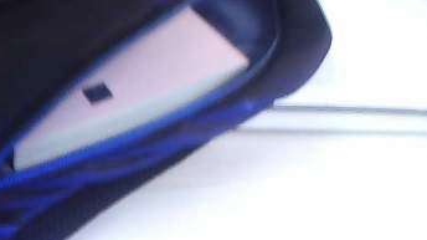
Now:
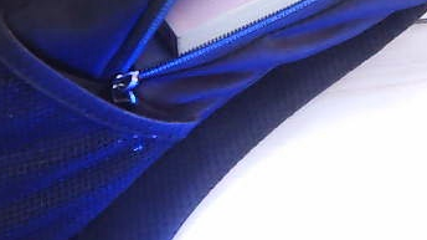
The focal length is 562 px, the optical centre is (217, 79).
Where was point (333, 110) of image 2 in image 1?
[140, 205]
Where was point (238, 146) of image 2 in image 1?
[55, 238]
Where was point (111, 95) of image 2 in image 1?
out of view
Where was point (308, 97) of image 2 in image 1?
[120, 198]
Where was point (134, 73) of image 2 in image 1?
out of view
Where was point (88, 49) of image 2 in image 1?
out of view
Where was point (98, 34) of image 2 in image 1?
out of view
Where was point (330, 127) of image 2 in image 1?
[136, 221]
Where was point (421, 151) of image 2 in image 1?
out of view
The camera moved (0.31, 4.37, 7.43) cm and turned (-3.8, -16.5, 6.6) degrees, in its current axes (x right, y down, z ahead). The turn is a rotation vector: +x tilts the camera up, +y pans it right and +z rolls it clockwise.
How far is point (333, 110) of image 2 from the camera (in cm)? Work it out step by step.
Match in image 1: (140, 205)
Lens distortion: small
With the camera's turn undone = (140, 205) rotated by (3.8, 16.5, -6.6) degrees = (315, 165)
Parallax in y = 165 - 110 = 55 px
Pixels from centre = 165 - 79 = 86 px
Depth = (focal length × move down - pixels from centre × move ahead) / parallax = (562 × 4.37 - 86 × 7.43) / 55 = (2455.94 - 638.98) / 55 = 1816.96 / 55 = 33.0 cm
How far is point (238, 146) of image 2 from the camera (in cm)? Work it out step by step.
Match in image 1: (55, 238)
Lens distortion: small
With the camera's turn undone = (55, 238) rotated by (3.8, 16.5, -6.6) degrees = (238, 201)
Parallax in y = 201 - 146 = 55 px
Pixels from centre = 201 - 79 = 122 px
Depth = (focal length × move down - pixels from centre × move ahead) / parallax = (562 × 4.37 - 122 × 7.43) / 55 = (2455.94 - 906.46) / 55 = 1549.48 / 55 = 28.2 cm
